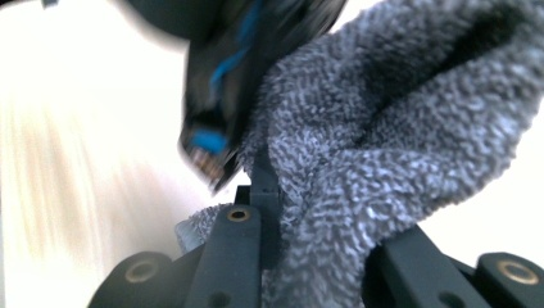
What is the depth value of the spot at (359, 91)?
Its depth is about 78mm.
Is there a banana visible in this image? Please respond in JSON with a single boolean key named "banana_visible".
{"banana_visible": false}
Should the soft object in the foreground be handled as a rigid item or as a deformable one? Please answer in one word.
Deformable
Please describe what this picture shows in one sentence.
A grey, fuzzy cloth is held up close to the camera by a dark gripper, with a blurred black mechanical object with blue accents behind it and a bright, pale background.
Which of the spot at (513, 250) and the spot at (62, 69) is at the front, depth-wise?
Looks like the spot at (513, 250).
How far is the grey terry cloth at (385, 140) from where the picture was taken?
I'd say 76mm.
